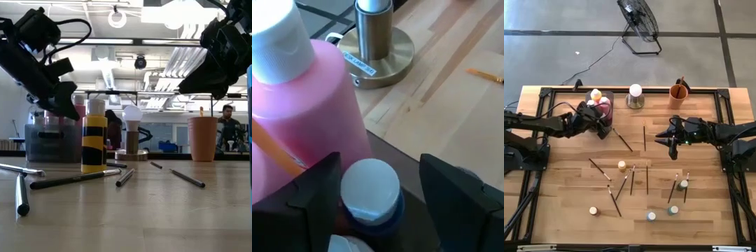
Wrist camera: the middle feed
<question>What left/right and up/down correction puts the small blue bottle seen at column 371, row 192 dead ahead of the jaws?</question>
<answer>Left 0.2 inches; down 0.2 inches</answer>
